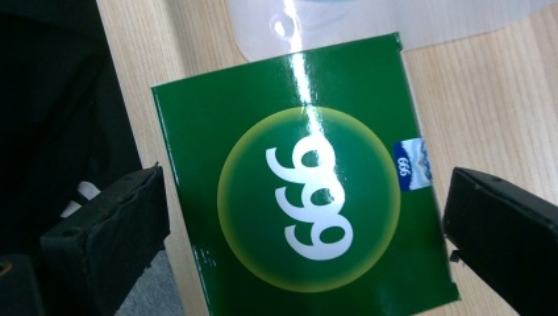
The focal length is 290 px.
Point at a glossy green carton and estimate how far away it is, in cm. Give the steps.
Location: (295, 145)
Endpoints: (186, 223), (426, 165)
Size in the image = √((426 - 186)² + (223 - 165)²) = 247 px
Real size ≈ 7.4 cm
Depth = focal length × real size / size in the image = 290 × 7.4 / 247 = 8.7 cm
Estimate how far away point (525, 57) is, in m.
0.171
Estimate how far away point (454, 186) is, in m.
0.081
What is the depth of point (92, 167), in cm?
25.8
